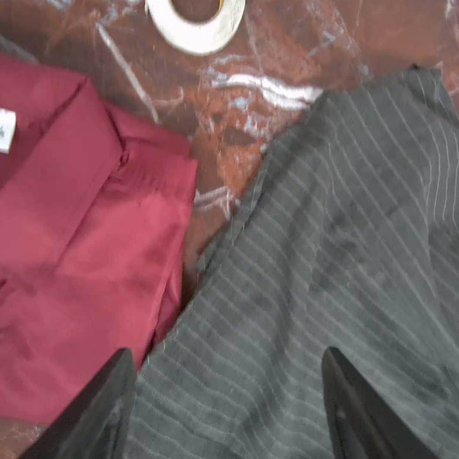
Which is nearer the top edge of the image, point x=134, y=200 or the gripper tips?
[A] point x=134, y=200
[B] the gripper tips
[A] point x=134, y=200
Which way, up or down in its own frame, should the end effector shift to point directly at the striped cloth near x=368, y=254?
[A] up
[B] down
[B] down
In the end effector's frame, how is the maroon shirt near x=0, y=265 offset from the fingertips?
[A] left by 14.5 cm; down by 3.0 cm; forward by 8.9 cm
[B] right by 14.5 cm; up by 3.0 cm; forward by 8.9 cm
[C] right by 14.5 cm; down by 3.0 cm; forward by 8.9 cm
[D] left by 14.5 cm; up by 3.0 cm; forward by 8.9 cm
[A] left by 14.5 cm; down by 3.0 cm; forward by 8.9 cm
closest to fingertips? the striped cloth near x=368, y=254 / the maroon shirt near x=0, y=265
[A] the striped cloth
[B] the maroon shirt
[B] the maroon shirt
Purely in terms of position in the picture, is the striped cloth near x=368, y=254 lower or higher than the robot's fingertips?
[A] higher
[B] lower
[A] higher
